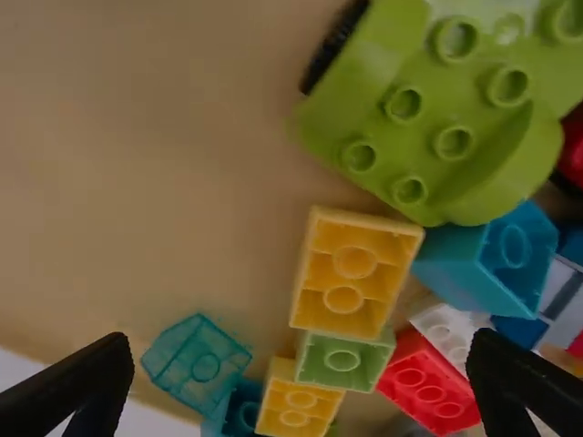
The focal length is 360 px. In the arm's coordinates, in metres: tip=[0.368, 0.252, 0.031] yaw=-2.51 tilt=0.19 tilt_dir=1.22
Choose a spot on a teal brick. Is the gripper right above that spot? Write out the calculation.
Teal brick: at (197, 360)
Where the gripper would land: (313, 282)
Error right in the picture ≈ -0.053 m
Error up in the picture ≈ -0.058 m
Picture right, in the arm's axes = (cos(yaw), sin(yaw)) = (cos(-2.51), sin(-2.51)) = (-0.807, -0.590)
Picture up, in the arm's axes = (-sin(yaw), cos(yaw)) = (0.590, -0.807)
Move = error right × picture right + error up × picture up = -0.053 × (-0.807, -0.590) + (-0.058) × (0.590, -0.807) = (0.009, 0.078) m
Goal = tip + move = (0.368, 0.252) + (0.009, 0.078) = (0.377, 0.330) m
Distance to move = √(0.009² + 0.078²) = 0.079 m
Lined up (within 0.02 m)? 0.079 ≥ 0.02, so no
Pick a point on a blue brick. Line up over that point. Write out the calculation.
Blue brick: at (492, 259)
Where the gripper would land: (313, 282)
Error right in the picture ≈ 0.051 m
Error up in the picture ≈ 0.016 m
Picture right, in the arm's axes = (cos(yaw), sin(yaw)) = (cos(-2.51), sin(-2.51)) = (-0.807, -0.590)
Picture up, in the arm's axes = (-sin(yaw), cos(yaw)) = (0.590, -0.807)
Move = error right × picture right + error up × picture up = 0.051 × (-0.807, -0.590) + 0.016 × (0.590, -0.807) = (-0.032, -0.043) m
Goal = tip + move = (0.368, 0.252) + (-0.032, -0.043) = (0.336, 0.209) m
Distance to move = √((-0.032)² + (-0.043)²) = 0.054 m
Already lined up (within 0.02 m)? 0.054 ≥ 0.02, so no
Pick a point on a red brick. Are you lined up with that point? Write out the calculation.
Red brick: at (428, 382)
Where the gripper would land: (313, 282)
Error right in the picture ≈ 0.051 m
Error up in the picture ≈ -0.066 m
Picture right, in the arm's axes = (cos(yaw), sin(yaw)) = (cos(-2.51), sin(-2.51)) = (-0.807, -0.590)
Picture up, in the arm's axes = (-sin(yaw), cos(yaw)) = (0.590, -0.807)
Move = error right × picture right + error up × picture up = 0.051 × (-0.807, -0.590) + (-0.066) × (0.590, -0.807) = (-0.080, 0.023) m
Goal = tip + move = (0.368, 0.252) + (-0.080, 0.023) = (0.288, 0.275) m
Distance to move = √((-0.080)² + 0.023²) = 0.083 m
Lined up (within 0.02 m)? 0.083 ≥ 0.02, so no
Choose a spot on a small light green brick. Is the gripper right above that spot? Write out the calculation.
Small light green brick: at (343, 360)
Where the gripper would land: (313, 282)
Error right in the picture ≈ 0.012 m
Error up in the picture ≈ -0.041 m
Picture right, in the arm's axes = (cos(yaw), sin(yaw)) = (cos(-2.51), sin(-2.51)) = (-0.807, -0.590)
Picture up, in the arm's axes = (-sin(yaw), cos(yaw)) = (0.590, -0.807)
Move = error right × picture right + error up × picture up = 0.012 × (-0.807, -0.590) + (-0.041) × (0.590, -0.807) = (-0.034, 0.026) m
Goal = tip + move = (0.368, 0.252) + (-0.034, 0.026) = (0.334, 0.278) m
Distance to move = √((-0.034)² + 0.026²) = 0.043 m
Lined up (within 0.02 m)? 0.043 ≥ 0.02, so no
